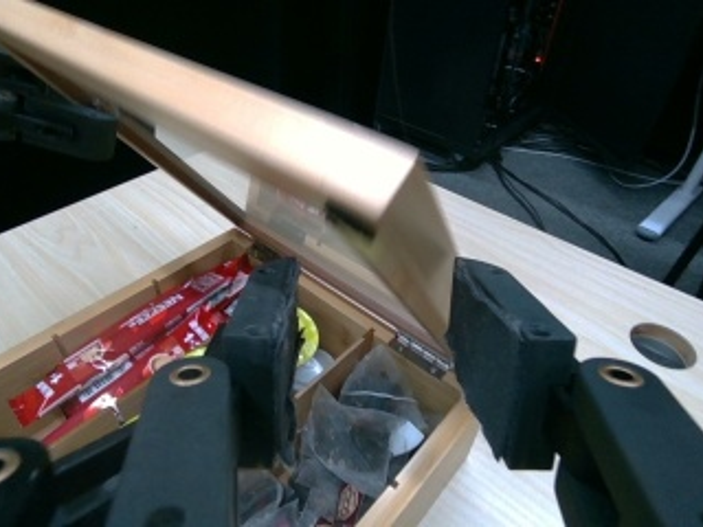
**Question:** point column 387, row 383 vs point column 504, row 165, which is further away
A: point column 387, row 383
B: point column 504, row 165
**Answer:** B

**Question:** Camera-to-point column 539, row 152 range?
A: 1.22 m
B: 2.07 m
C: 5.95 m
D: 3.51 m
**Answer:** B

**Question:** Tell me which of point column 512, row 253 and point column 453, row 45 is more distant from the lens.
A: point column 453, row 45
B: point column 512, row 253
**Answer:** A

